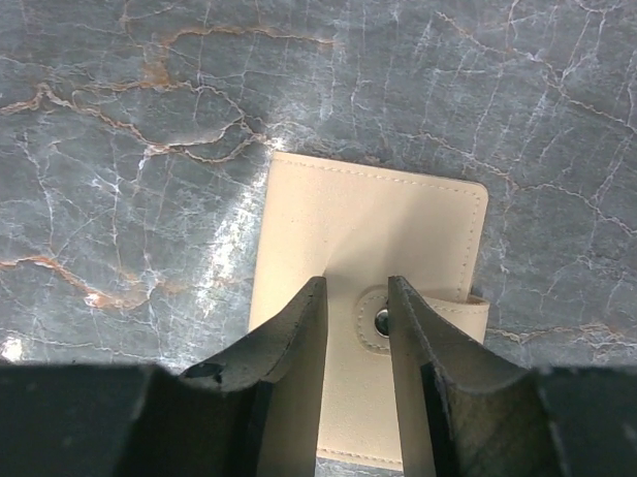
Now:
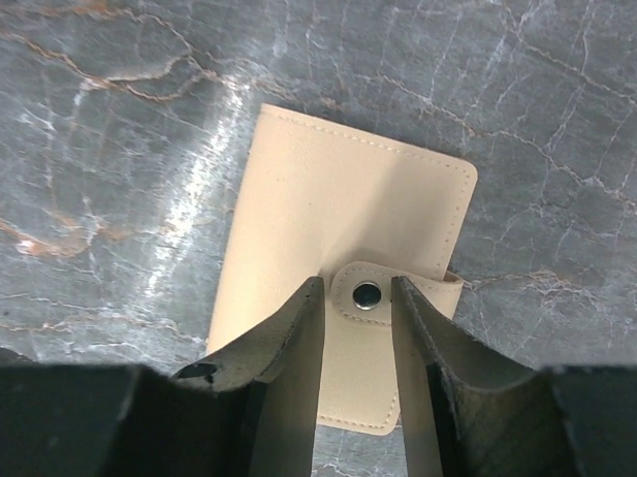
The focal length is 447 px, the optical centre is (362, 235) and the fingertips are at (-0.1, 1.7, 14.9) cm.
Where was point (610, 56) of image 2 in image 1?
out of view
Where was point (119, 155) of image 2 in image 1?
[177, 214]
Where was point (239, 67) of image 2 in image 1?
[287, 130]
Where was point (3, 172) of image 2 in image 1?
[75, 232]
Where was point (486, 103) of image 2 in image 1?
[530, 157]
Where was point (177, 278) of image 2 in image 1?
[228, 330]
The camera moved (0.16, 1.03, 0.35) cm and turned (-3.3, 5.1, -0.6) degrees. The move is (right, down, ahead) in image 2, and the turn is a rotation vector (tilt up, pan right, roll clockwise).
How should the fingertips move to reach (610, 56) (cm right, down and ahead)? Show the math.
Same point in image 1: out of view, so can't triangulate
Depth ≈ 15.6 cm
Right of the camera ≈ 8.8 cm
Down from the camera ≈ -6.3 cm
Offset = (right, down, depth) - fingertips = (8.8, -6.3, 15.6) - (-0.1, 1.7, 14.9) = (8.9, -8.0, 0.7) cm
Would closing now pinch that exact spot? no
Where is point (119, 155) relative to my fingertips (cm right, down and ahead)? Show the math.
Same point in image 1: (177, 214)
Lens distortion: small
With the camera's turn undone = (177, 214) rotated by (3.3, -5.1, 0.6) degrees = (128, 184)
Disparity in y = 184 - 155 = 29 px
Pixels from centre = 184 - 235 = -51 px
Depth = (focal length × move down - pixels from centre × move ahead) / disparity = (447 × 1.03 - (-51) × 0.35) / 29 = (460.41 - (-17.85)) / 29 = 478.26 / 29 = 16.5 cm
Right of the camera = (x - centre x) × depth / focal length = (119 - 362) × 16.5 / 447 = -9.0 cm
Down from the camera = (y - centre y) × depth / focal length = (155 - 235) × 16.5 / 447 = -3.0 cm
Offset = (right, down, depth) - fingertips = (-9.0, -3.0, 16.5) - (-0.1, 1.7, 14.9) = (-8.9, -4.7, 1.6) cm
Would closing now pinch that exact spot? no
